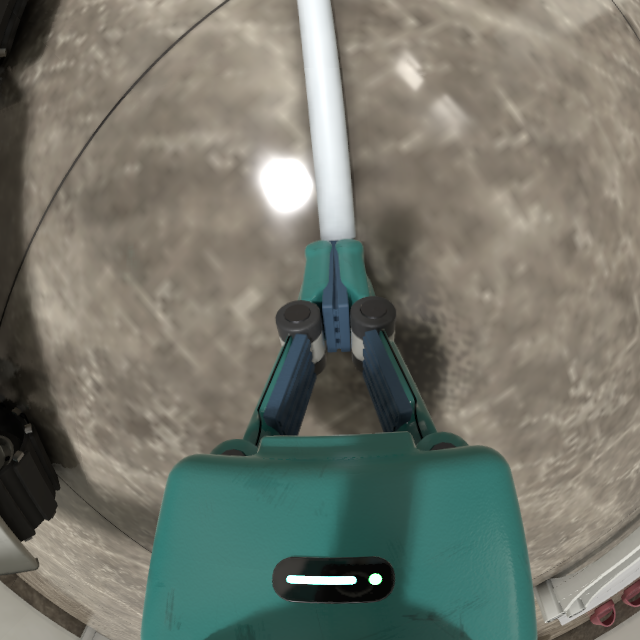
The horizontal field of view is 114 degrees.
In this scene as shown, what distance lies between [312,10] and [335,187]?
0.09 metres

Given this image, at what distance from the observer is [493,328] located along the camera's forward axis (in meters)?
0.16

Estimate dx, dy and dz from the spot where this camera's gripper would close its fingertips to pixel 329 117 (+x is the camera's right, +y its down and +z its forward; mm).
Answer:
(-3, -68, -18)

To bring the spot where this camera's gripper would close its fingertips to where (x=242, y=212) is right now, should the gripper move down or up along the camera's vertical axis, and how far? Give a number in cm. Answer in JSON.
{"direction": "up", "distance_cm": 3.6}

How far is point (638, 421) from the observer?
182 millimetres

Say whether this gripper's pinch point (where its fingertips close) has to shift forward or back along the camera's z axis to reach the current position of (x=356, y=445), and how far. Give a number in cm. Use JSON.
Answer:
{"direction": "back", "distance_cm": 7.4}

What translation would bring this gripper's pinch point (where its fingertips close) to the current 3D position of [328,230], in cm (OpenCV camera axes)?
(-0.3, -2.2, 0.0)

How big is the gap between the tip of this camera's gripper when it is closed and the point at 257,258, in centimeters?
4.5

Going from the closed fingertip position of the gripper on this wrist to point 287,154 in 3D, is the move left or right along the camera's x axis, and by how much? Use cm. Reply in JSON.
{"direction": "left", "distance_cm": 2.2}

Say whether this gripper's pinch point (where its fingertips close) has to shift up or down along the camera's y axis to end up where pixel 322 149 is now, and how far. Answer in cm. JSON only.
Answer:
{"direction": "up", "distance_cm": 5.5}

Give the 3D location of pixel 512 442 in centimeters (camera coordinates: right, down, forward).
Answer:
(13.6, 8.7, 18.8)

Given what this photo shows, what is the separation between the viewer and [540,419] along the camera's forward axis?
181 millimetres

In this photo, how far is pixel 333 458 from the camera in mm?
57

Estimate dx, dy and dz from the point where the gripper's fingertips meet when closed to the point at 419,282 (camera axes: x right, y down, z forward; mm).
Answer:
(43, -2, 20)

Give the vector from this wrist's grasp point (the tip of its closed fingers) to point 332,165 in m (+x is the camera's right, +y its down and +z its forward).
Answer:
(-0.002, -0.048, -0.011)

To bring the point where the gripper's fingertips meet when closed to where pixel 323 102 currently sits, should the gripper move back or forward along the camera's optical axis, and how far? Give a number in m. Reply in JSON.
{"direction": "back", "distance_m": 0.021}

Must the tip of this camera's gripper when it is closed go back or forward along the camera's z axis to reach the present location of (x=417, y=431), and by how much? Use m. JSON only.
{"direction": "back", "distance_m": 0.058}

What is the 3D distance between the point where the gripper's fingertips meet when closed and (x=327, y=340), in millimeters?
31
